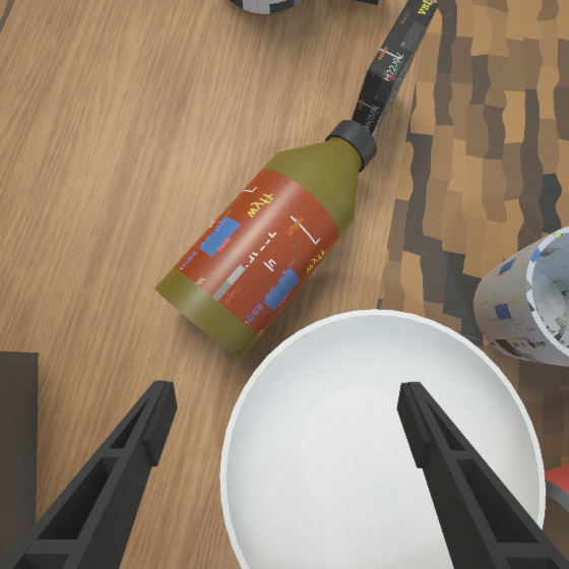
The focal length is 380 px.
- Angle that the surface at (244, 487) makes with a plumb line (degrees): 37
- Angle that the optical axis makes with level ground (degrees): 78
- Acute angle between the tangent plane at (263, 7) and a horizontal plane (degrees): 90
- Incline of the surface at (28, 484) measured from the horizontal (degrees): 90
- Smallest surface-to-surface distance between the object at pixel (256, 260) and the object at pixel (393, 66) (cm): 0.9
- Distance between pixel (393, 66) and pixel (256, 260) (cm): 12.5
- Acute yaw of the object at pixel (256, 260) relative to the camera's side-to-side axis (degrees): 51
